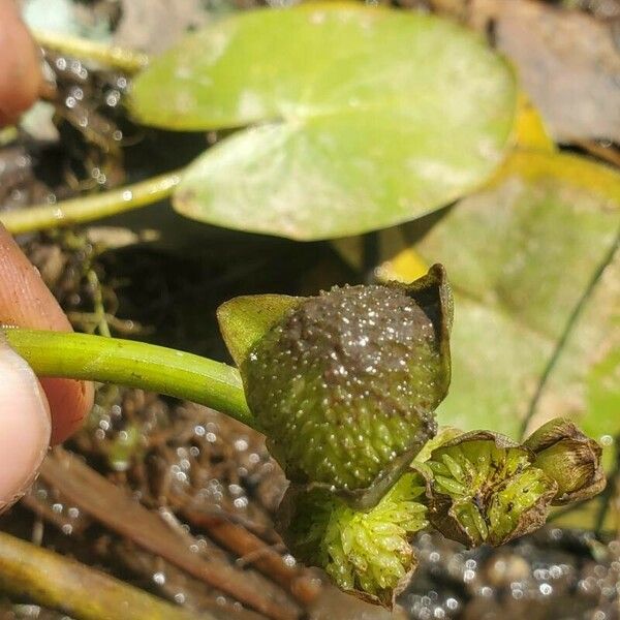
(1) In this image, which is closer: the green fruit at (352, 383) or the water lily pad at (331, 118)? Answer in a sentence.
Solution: Between the water lily pad at (331, 118) and the green fruit at (352, 383), the nearer to the camera turns out to be the green fruit.
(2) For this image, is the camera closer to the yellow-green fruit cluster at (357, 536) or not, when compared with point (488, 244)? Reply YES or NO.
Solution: YES
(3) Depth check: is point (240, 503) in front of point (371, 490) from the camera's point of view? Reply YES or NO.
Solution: NO
